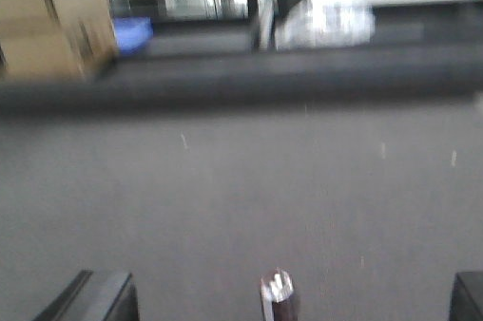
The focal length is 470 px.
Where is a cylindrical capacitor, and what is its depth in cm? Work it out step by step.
Location: (278, 294)
Edges: (261, 302), (297, 298)
Apparent span = √((297 − 261)² + (302 − 298)²) = 36 px
Physical span ≈ 3.2 cm
Depth = focal length × physical span ÷ apparent span = 470 × 3.2 ÷ 36 = 41.8 cm
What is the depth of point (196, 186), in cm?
62.0
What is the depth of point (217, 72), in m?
0.840
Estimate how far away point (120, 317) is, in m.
0.100
